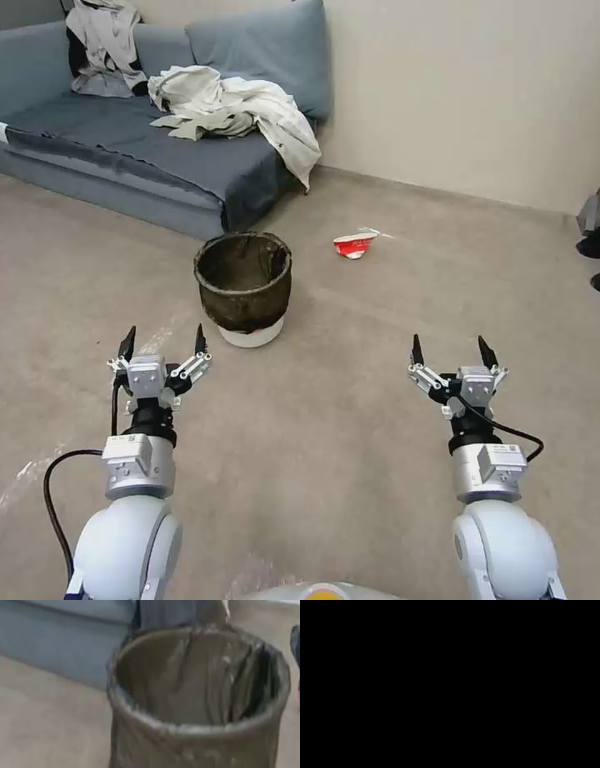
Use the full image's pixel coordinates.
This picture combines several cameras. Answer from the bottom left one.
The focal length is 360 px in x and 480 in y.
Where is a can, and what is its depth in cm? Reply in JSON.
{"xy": [196, 741], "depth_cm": 39.6}
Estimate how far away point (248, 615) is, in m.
1.29
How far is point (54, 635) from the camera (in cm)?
102.6
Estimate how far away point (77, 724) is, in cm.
87.4
